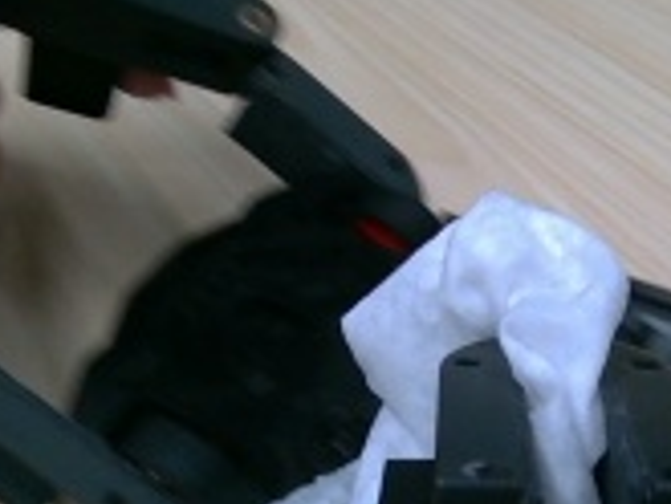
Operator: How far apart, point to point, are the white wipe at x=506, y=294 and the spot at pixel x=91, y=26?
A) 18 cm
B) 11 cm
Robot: B) 11 cm
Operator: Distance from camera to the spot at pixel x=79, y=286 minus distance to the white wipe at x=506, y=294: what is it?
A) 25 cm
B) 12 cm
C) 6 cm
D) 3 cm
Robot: B) 12 cm
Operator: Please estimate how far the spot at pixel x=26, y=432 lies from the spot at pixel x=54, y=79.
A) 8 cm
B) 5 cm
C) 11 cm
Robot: A) 8 cm
